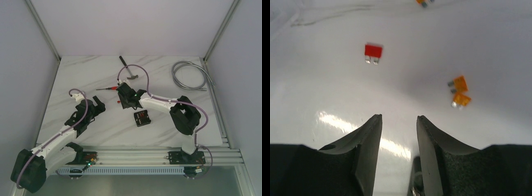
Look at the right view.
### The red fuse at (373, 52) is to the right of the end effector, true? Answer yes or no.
No.

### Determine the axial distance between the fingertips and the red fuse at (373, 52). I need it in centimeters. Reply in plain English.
Along the tool axis, the red fuse at (373, 52) sits beyond the tool tip by 7.3 cm.

